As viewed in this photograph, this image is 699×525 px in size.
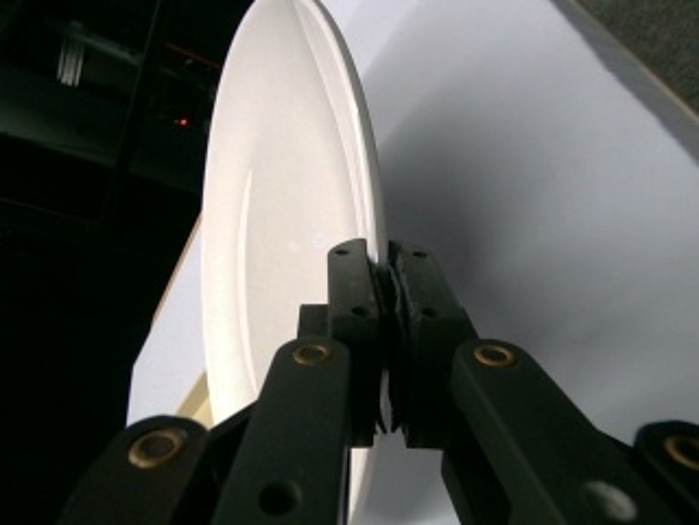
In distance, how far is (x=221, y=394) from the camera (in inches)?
9.24

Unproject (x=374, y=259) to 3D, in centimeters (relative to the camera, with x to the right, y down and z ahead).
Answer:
(0.5, -0.1, 9.9)

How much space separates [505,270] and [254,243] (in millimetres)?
134

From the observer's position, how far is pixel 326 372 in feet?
0.222

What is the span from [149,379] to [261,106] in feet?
1.817

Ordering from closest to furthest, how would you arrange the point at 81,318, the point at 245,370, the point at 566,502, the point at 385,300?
the point at 566,502
the point at 385,300
the point at 245,370
the point at 81,318

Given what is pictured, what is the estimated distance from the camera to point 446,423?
2.98 inches

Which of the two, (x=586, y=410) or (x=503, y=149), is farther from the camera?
(x=503, y=149)

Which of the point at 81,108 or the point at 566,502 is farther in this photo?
the point at 81,108

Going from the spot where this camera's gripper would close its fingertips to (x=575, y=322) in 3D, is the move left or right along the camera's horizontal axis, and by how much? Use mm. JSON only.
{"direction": "right", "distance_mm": 52}

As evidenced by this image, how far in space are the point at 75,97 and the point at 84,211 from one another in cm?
42.8

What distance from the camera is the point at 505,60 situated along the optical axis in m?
0.165

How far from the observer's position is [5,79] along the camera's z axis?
1539 millimetres

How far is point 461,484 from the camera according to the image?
2.76 inches

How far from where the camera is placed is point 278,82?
19.9 cm

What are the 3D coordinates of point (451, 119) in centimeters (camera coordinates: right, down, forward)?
(3.9, -5.5, 18.4)

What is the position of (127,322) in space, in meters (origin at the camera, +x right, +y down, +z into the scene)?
(-0.739, 0.200, 1.555)

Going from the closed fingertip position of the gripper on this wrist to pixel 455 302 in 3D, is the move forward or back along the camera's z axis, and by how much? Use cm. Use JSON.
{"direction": "back", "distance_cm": 3.0}

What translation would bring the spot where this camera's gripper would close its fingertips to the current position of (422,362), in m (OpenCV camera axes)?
(0.006, 0.009, -0.037)

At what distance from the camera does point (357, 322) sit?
79 millimetres

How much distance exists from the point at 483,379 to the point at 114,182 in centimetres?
162.0

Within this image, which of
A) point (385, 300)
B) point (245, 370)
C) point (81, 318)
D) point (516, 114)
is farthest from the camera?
point (81, 318)

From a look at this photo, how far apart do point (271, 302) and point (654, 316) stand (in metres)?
0.155

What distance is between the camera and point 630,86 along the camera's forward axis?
0.411ft

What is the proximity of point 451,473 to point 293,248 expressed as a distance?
145 mm

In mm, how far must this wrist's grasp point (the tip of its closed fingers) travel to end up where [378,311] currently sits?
28

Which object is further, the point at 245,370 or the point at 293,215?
the point at 245,370
